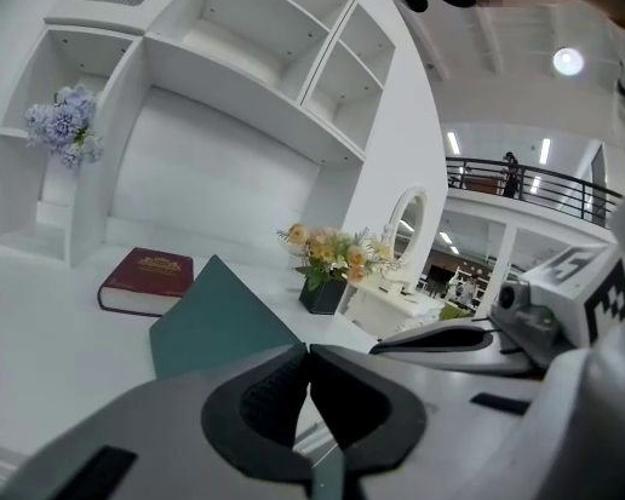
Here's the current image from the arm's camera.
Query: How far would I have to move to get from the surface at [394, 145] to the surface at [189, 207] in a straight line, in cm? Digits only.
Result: 119.2
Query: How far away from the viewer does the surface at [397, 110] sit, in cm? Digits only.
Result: 97.2
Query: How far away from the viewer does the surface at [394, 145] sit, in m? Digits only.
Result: 1.045
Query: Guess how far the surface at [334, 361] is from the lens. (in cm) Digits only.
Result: 8.2
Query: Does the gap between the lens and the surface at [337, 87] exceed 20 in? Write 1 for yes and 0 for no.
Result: 1
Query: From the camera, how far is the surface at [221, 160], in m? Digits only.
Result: 0.545
